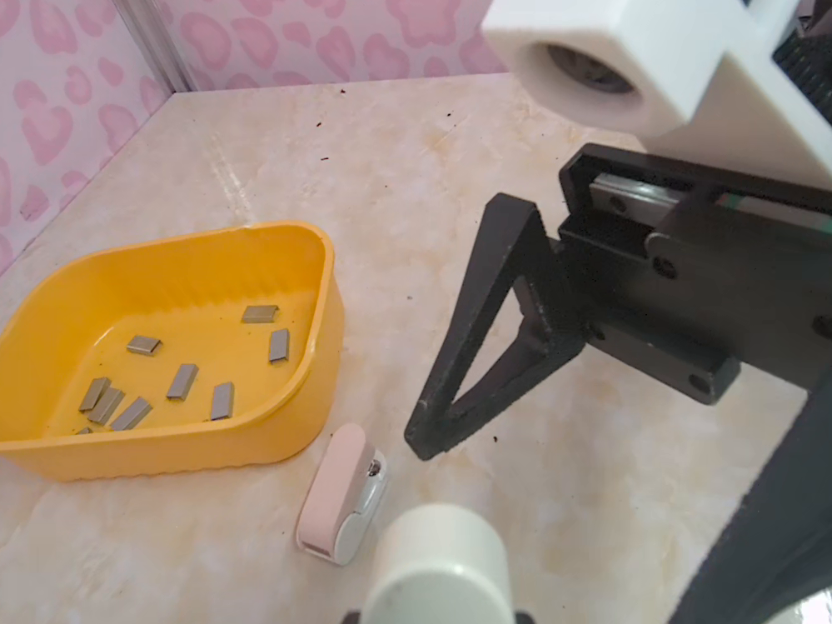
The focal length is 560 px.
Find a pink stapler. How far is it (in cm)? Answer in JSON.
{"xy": [336, 498], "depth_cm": 30.0}
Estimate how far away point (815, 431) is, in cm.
10.4
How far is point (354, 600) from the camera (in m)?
0.30
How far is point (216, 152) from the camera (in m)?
0.63
